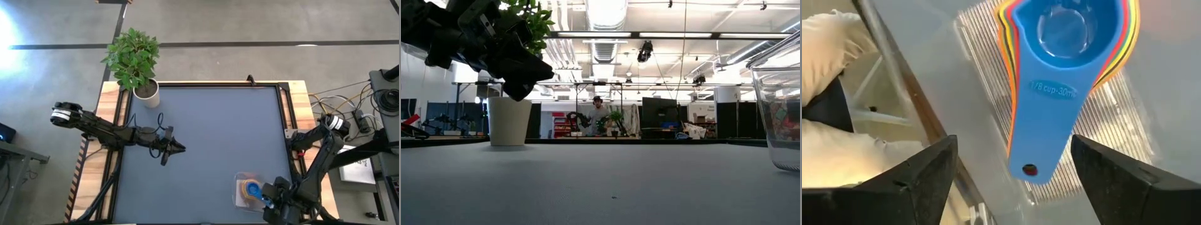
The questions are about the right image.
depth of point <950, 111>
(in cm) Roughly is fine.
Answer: 18 cm
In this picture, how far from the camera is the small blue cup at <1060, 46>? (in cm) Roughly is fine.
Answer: 10 cm
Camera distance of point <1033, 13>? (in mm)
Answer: 93 mm
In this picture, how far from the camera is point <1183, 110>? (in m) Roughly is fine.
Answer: 0.16 m
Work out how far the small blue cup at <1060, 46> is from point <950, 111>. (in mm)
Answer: 116 mm
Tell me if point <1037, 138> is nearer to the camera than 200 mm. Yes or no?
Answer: yes
